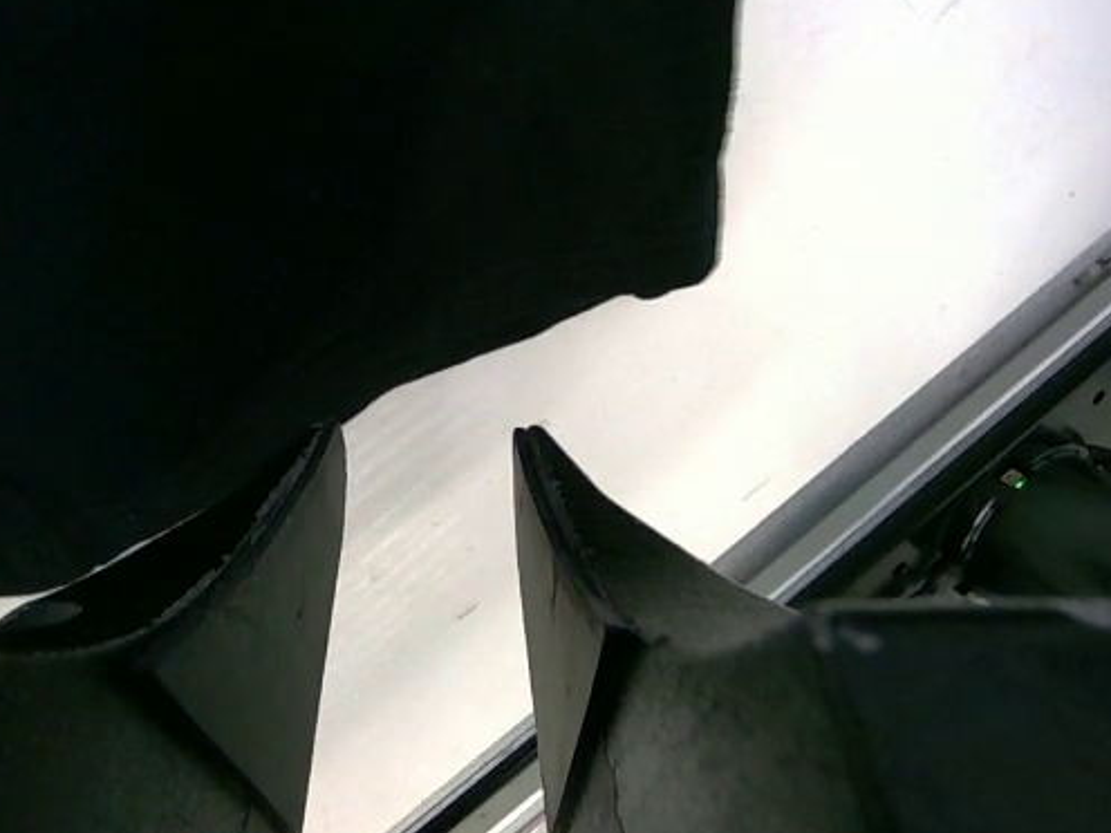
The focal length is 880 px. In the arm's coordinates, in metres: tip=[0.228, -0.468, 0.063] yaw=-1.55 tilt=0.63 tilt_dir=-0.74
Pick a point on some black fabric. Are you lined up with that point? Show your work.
Black fabric: pixel (189, 117)
Where the gripper would land if it went straight down: (372, 370)
Error right in the image ≈ -0.029 m
Error up in the image ≈ 0.053 m
Image right, in the arm's axes = (cos(yaw), sin(yaw)) = (cos(-1.55), sin(-1.55)) = (0.021, -1.000)
Image up, in the arm's axes = (-sin(yaw), cos(yaw)) = (1.000, 0.021)
Move = error right × image right + error up × image up = -0.029 × (0.021, -1.000) + 0.053 × (1.000, 0.021) = (0.052, 0.030) m
Target = tip + move = (0.228, -0.468) + (0.052, 0.030) = (0.280, -0.438) m
Distance to move = √(0.052² + 0.030²) = 0.060 m
Lined up (within 0.02 m)? 0.060 ≥ 0.02, so no
